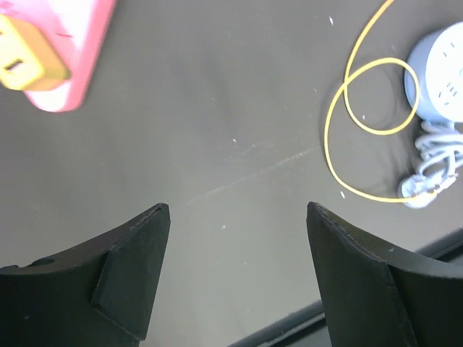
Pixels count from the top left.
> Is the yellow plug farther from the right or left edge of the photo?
Right.
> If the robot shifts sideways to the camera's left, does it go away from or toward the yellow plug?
Toward.
